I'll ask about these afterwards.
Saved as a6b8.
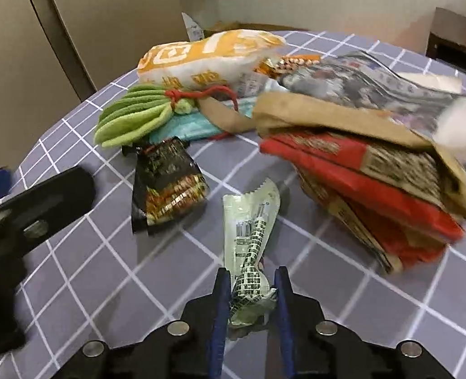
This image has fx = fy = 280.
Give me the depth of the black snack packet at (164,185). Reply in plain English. The black snack packet at (164,185) sits about 0.153 meters away.
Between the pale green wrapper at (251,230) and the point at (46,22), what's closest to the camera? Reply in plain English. Closer: the pale green wrapper at (251,230)
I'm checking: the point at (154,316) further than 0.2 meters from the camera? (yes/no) no
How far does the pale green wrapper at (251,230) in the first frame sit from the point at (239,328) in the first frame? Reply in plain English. Best guess: 0.047 meters.
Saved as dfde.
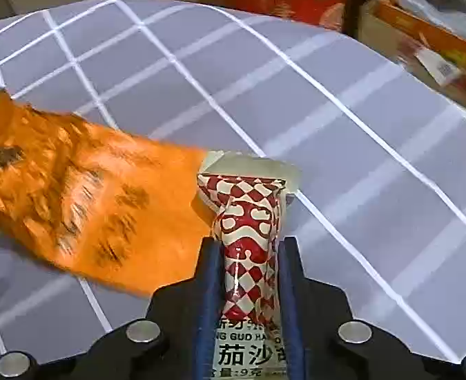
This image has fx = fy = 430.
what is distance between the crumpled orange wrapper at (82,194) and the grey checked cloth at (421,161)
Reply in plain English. About 0.118 meters, straight-line.
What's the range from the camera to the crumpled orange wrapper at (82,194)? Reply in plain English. About 0.137 meters.
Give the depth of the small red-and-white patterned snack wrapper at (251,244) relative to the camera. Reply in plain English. 0.119 meters from the camera.
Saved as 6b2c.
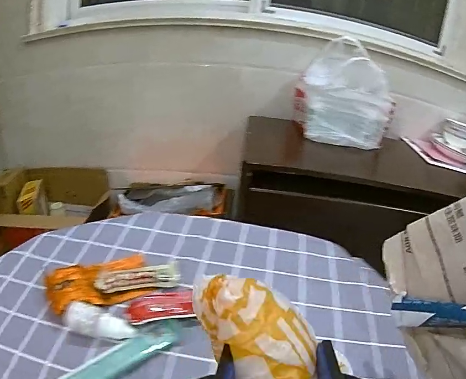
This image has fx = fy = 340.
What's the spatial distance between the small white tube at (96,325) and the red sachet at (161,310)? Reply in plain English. I'd say 0.055 meters.
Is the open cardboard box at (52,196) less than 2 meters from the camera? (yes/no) yes
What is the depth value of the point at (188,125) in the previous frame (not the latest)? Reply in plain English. It's about 0.160 meters away.
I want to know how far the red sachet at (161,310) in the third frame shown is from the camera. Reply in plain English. I'd say 0.260 meters.
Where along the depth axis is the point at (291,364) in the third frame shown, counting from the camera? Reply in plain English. I'd say 0.094 meters.
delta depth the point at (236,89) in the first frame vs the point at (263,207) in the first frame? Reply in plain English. 0.052 meters farther.
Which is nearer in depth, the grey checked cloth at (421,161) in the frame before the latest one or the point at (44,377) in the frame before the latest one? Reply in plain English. The nearer one is the point at (44,377) in the frame before the latest one.
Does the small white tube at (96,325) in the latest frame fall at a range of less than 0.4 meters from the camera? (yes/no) yes
